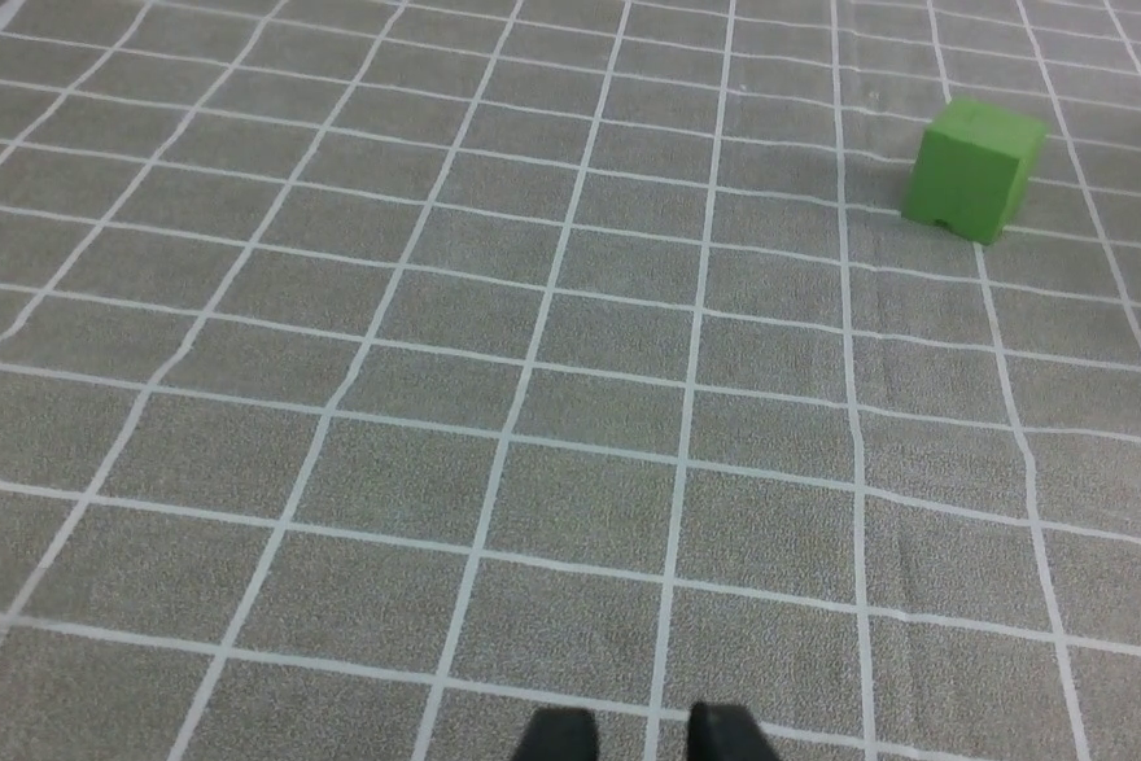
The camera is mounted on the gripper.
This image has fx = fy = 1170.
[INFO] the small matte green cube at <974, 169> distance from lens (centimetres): 41
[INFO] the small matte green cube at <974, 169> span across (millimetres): 39
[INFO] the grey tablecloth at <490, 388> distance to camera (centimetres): 33
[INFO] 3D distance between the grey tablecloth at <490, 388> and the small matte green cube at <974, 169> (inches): 8
